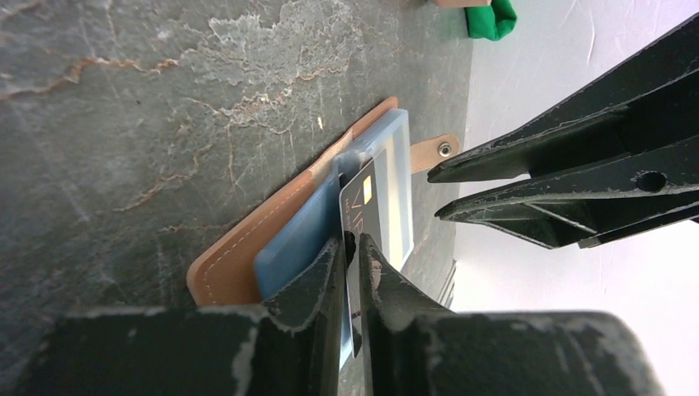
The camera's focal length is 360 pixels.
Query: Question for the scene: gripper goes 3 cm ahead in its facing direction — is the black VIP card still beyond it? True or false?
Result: False
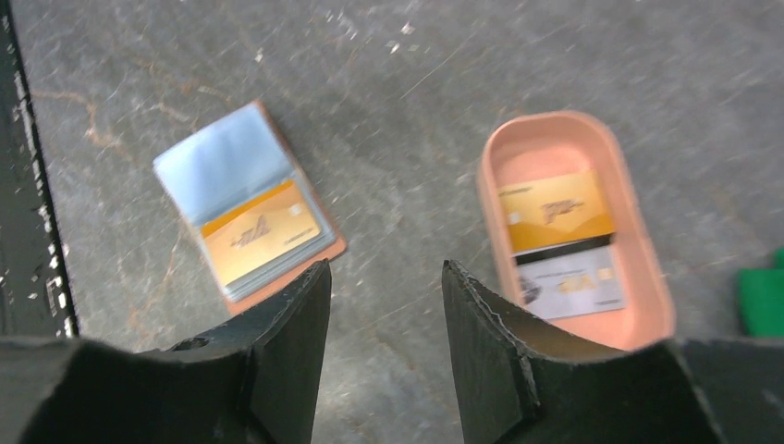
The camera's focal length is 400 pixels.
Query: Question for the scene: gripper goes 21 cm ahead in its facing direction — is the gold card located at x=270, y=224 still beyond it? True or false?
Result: False
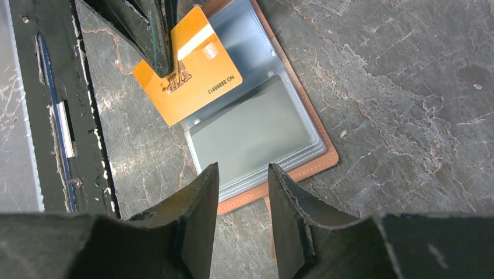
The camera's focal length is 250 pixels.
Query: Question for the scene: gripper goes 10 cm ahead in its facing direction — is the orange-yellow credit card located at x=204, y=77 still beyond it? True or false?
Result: False
